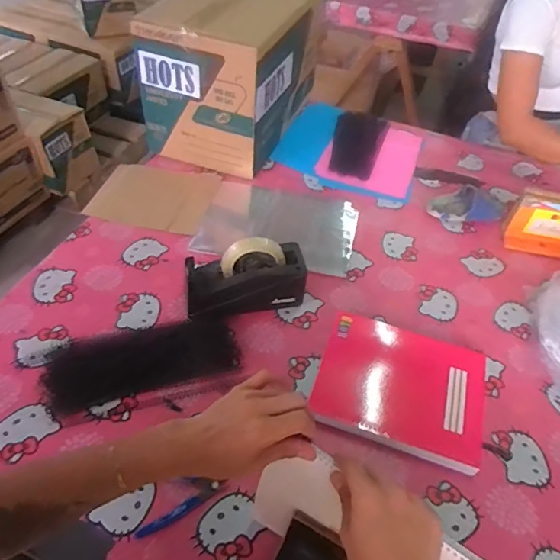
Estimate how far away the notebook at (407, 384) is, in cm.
73.5
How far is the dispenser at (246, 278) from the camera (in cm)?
79.6
